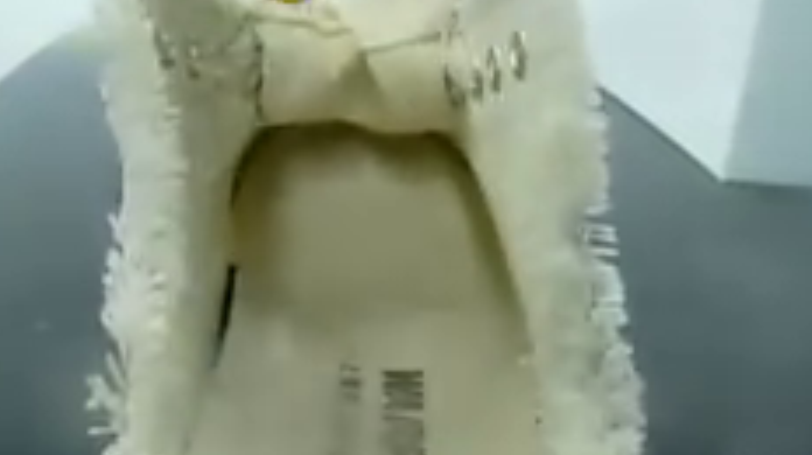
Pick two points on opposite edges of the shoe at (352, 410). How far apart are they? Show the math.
Actual size ≈ 7.1 cm
Opposite edges: (108, 422), (639, 398)
Size in pixels = sqrt((639 - 108)^2 + (422 - 398)^2) = 532 px
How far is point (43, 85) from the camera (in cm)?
41.8
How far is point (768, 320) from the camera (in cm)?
22.6
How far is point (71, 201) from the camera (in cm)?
26.9
